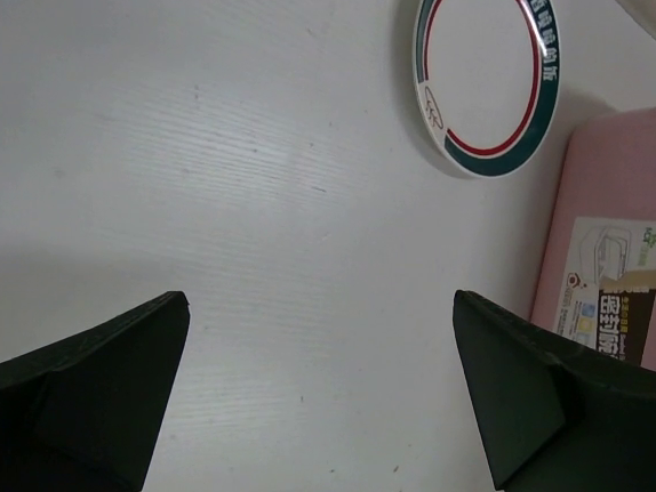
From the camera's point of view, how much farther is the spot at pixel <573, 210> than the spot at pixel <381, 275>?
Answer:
8.6cm
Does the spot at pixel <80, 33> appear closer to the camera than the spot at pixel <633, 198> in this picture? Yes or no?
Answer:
Yes
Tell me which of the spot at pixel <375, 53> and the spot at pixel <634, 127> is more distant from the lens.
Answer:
The spot at pixel <634, 127>
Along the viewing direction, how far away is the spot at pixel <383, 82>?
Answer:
31.4cm
